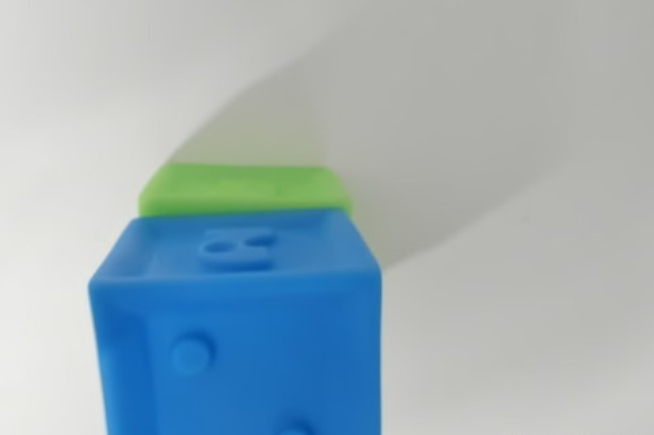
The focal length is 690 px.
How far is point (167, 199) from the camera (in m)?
0.174
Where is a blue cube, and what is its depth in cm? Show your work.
Pixel: (236, 321)
Edges: (102, 373), (378, 364)
Span in pixels = √((378 − 102)² + (373 − 364)²) = 276 px
Real span ≈ 5.2 cm
Depth = focal length × real span ÷ span in pixels = 690 × 5.2 ÷ 276 = 13.0 cm
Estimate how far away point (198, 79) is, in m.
0.215
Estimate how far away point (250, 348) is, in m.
0.130
